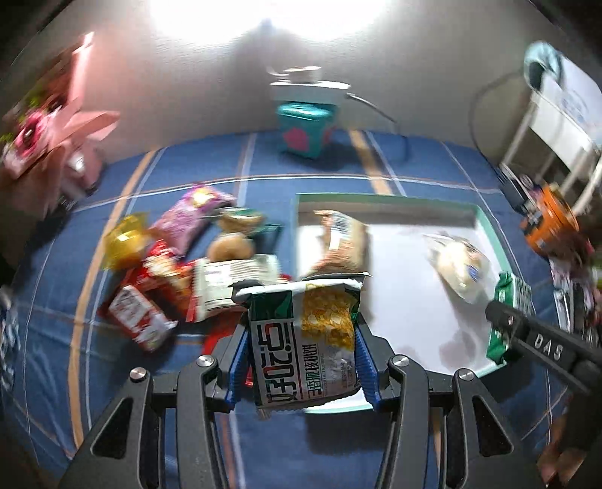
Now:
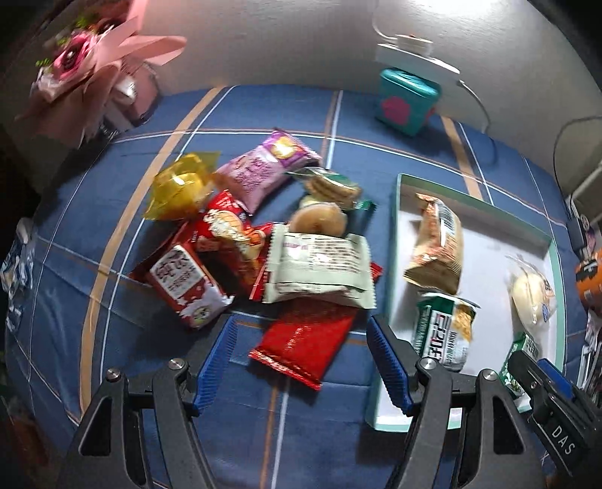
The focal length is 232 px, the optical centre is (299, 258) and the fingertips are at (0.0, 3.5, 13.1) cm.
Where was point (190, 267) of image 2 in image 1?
[138, 302]
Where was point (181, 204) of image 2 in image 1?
[126, 255]
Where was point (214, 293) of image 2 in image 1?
[159, 320]
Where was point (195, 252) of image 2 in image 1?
[142, 291]
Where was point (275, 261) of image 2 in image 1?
[201, 288]
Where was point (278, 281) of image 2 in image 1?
[204, 302]
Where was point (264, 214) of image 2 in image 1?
[194, 253]
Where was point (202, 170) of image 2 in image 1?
[138, 227]
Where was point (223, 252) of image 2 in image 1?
[162, 288]
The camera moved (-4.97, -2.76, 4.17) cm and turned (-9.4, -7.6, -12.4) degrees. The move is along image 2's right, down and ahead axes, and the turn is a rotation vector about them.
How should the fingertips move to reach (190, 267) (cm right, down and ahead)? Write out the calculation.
Same point in image 1: (138, 302)
Lens distortion: noticeable, but triangulation still works here
Corrected for the turn = (138, 302) rotated by (9.4, 7.6, 12.4) degrees = (179, 232)
Shift in y = 232 − 267 = -35 px
Pixels from centre = 232 − 258 = -26 px
Depth = (focal length × move down − pixels from centre × move ahead) ÷ shift = (232 × (-2.76) − (-26) × 4.17) ÷ (-35) = (-640.32 − (-108.42)) ÷ (-35) = -531.9 ÷ (-35) = 15.2 cm
Right of the camera ≈ -7.8 cm
Down from the camera ≈ 0.7 cm
Offset = (right, down, depth) − fingertips = (-7.8, 0.7, 15.2) − (0.0, 3.5, 13.1) = (-7.8, -2.8, 2.1) cm
Between the fingers? no
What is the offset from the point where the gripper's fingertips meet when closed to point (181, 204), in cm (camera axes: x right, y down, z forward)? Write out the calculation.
Same point in image 1: (126, 255)
Lens distortion: too large to triangulate
Depth ≈ 16.1 cm
Right of the camera ≈ -9.2 cm
Down from the camera ≈ -4.2 cm
Offset = (right, down, depth) − fingertips = (-9.2, -4.2, 16.1) − (0.0, 3.5, 13.1) = (-9.2, -7.7, 3.0) cm
Between the fingers? no
